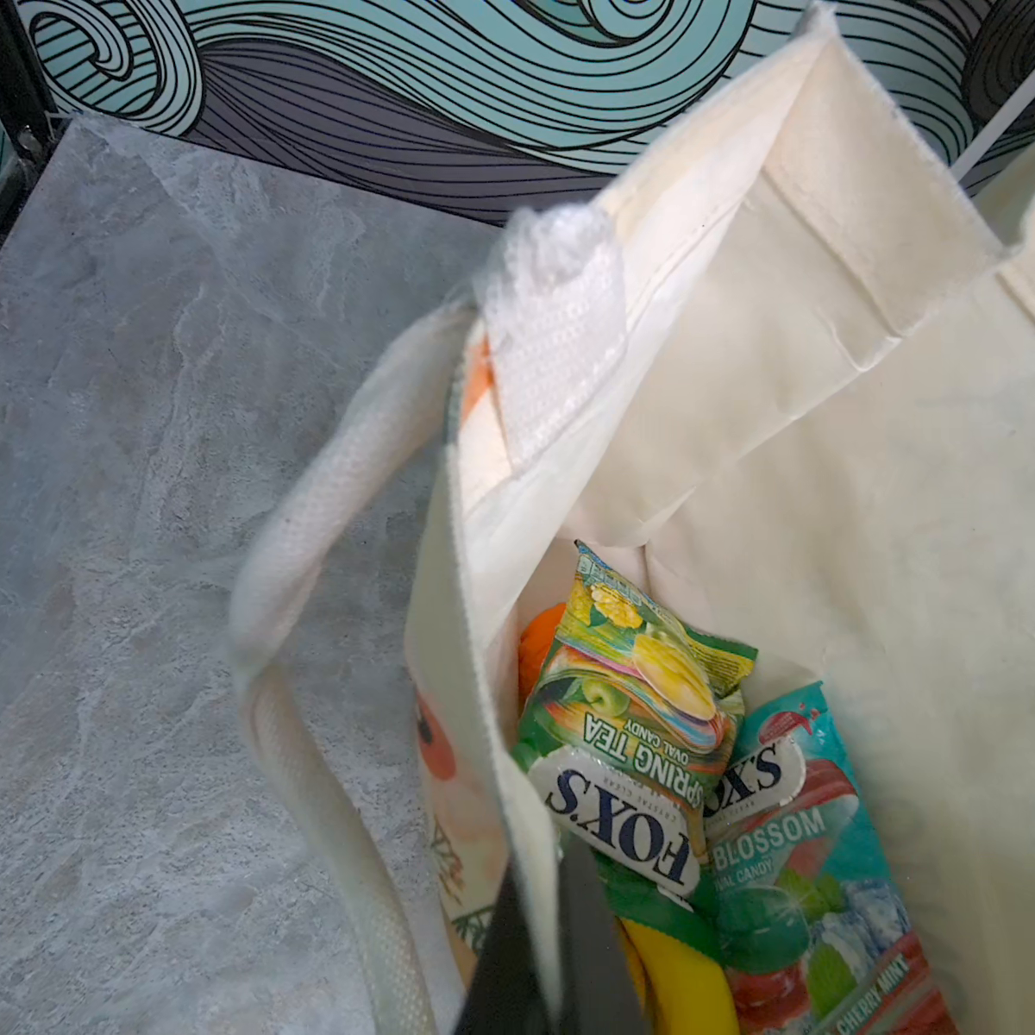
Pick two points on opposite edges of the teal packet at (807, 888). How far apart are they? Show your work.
Actual size: about 7.8 cm
Opposite edges: (716, 924), (885, 858)
Apparent size = sqrt((885 - 716)^2 + (924 - 858)^2) = 181 px
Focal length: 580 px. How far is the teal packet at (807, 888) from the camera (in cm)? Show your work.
Depth = focal length * actual size / apparent size = 580 * 7.8 / 181 = 25.0 cm
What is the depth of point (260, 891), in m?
0.29
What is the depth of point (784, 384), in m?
0.18
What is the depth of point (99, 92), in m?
0.46
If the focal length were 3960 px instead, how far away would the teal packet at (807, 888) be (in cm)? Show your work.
Depth = focal length * actual size / apparent size = 3960 * 7.8 / 181 = 170.7 cm
